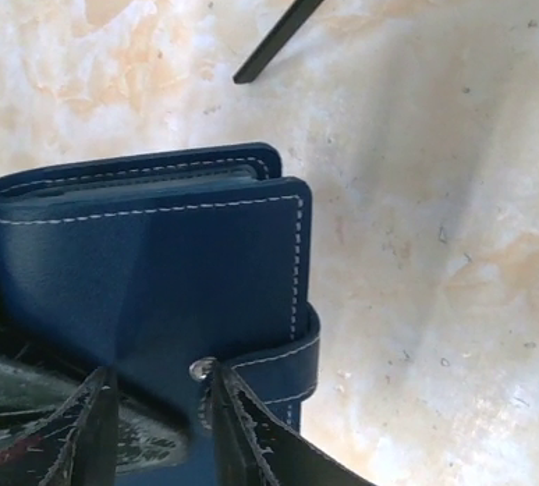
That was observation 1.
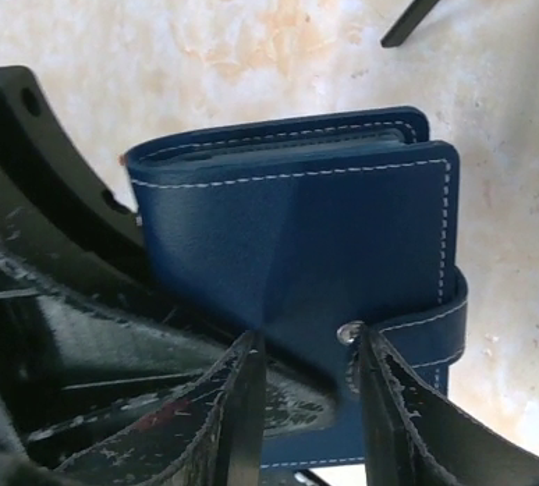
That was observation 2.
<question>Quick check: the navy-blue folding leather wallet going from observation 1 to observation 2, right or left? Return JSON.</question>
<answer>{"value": "right"}</answer>
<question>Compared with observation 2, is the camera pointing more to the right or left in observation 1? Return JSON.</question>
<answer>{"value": "right"}</answer>
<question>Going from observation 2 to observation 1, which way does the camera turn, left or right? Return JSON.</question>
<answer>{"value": "right"}</answer>
